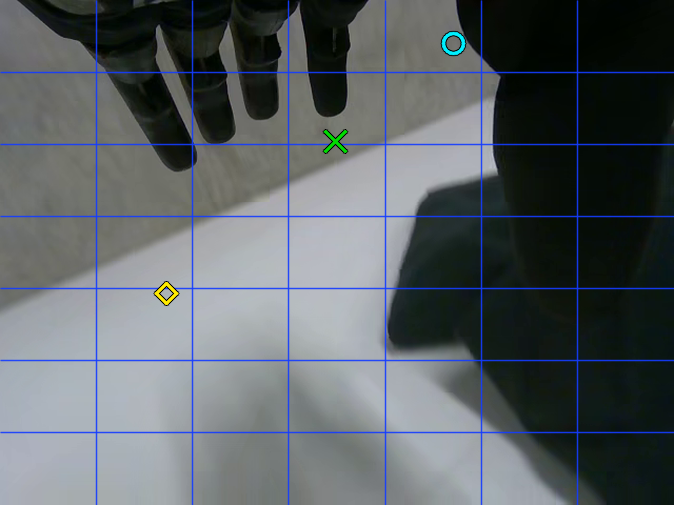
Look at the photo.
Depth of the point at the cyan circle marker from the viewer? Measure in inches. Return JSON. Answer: {"answer_in": 32.0}
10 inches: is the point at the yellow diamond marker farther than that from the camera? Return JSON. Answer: {"answer": true}
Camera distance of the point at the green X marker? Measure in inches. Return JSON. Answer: {"answer_in": 28.8}
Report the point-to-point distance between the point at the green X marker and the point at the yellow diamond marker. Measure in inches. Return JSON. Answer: {"answer_in": 16.3}
